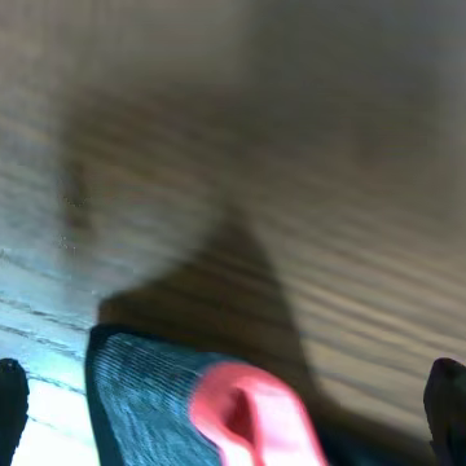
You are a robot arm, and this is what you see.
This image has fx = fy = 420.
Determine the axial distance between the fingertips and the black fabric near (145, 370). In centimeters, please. Around 1.9 centimetres
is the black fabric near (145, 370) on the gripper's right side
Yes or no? No
